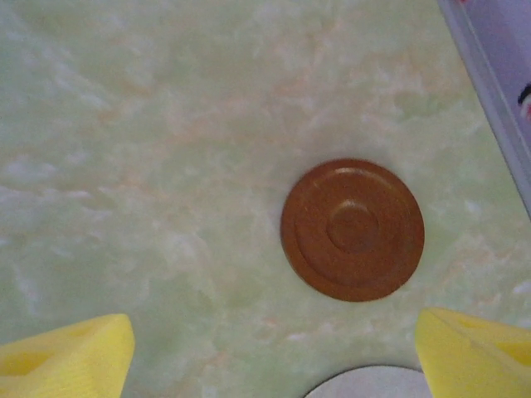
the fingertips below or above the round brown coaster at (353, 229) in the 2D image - below
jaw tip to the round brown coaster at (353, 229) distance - 6.7 inches
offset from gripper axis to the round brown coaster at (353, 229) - right by 2.5 inches; down by 2.1 inches
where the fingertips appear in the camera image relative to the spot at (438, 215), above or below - below
